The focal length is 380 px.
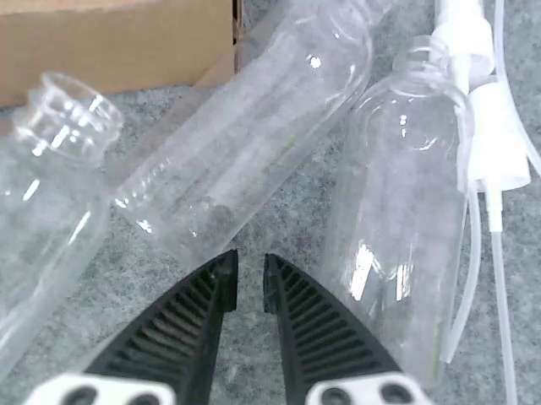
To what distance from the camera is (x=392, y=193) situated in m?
0.15

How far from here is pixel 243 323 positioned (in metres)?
0.14

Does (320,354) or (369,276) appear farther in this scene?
(369,276)

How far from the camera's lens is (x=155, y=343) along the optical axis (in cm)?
8.7

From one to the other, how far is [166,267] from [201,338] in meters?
0.06

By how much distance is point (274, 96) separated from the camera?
15.2 cm

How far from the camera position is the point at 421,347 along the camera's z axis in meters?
0.14

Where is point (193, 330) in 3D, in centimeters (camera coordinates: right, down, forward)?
(-1.8, 3.1, 9.3)

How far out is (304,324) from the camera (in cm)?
10.1

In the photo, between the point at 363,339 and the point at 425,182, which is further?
the point at 425,182

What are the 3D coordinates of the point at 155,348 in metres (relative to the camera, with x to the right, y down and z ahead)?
(-0.025, 0.033, 0.085)

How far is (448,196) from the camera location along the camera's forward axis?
14.8 centimetres

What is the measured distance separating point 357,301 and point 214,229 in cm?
5.9

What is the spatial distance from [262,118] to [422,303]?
0.302 feet

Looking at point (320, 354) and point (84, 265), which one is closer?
point (320, 354)

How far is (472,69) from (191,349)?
5.87 inches

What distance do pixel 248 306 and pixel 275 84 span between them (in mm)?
86

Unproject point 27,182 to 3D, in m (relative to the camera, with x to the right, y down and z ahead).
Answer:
(-0.087, -0.007, 0.140)

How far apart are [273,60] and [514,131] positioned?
98 millimetres

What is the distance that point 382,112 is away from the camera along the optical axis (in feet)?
0.50

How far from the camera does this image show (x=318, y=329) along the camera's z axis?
0.10m
